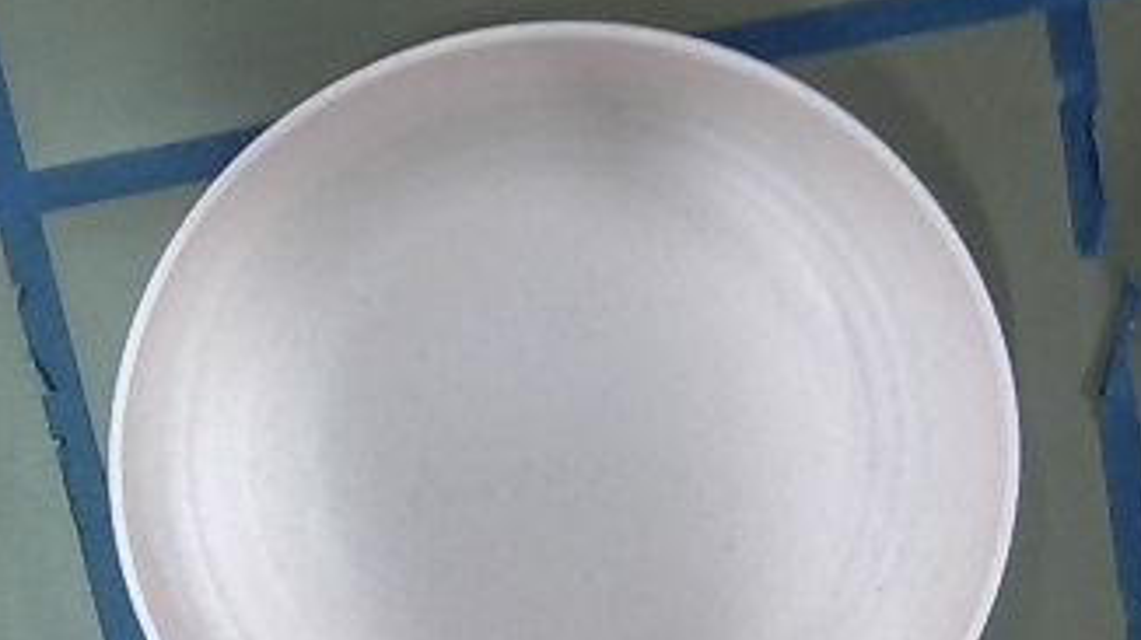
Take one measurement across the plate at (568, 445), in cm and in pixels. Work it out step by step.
Physical size ≈ 19.8 cm
Opposite edges: (113, 461), (1016, 461)
Size in pixels = 1016 - 113 = 903 px
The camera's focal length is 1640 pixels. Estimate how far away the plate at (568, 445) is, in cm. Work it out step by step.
Depth = focal length × physical size / size in pixels = 1640 × 19.8 / 903 = 36.0 cm
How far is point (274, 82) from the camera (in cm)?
36.8
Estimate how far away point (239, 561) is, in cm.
37.9
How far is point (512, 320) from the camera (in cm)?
37.5
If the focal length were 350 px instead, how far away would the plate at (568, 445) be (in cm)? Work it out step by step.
Depth = focal length × physical size / size in pixels = 350 × 19.8 / 903 = 7.7 cm
